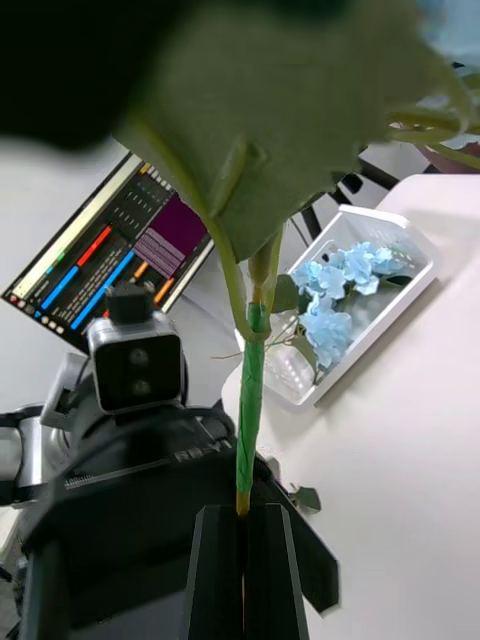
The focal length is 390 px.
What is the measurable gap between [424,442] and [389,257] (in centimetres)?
33.4

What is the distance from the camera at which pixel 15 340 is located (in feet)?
6.70

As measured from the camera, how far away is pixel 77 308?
1.83 m

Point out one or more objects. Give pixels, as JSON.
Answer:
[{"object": "held stem", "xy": [248, 400]}]

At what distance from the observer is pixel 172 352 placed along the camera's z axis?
0.19 m

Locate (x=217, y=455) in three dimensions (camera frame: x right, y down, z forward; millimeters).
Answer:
(-9, 66, 194)

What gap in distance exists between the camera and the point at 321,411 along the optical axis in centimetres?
68.4

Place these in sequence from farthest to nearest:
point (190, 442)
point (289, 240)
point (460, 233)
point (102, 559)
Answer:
point (289, 240)
point (460, 233)
point (190, 442)
point (102, 559)

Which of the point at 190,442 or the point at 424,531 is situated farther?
the point at 424,531

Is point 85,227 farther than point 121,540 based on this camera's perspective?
Yes

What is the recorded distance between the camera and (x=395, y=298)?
0.64 metres

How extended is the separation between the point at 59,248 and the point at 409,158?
2.11m

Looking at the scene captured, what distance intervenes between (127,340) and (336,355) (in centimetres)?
53.4

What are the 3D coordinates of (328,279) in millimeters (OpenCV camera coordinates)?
(172, -77, 721)

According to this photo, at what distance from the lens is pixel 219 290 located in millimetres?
2421

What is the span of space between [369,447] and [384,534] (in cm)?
12.0

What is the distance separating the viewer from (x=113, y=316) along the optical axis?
0.18 meters

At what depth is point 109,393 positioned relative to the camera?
189mm
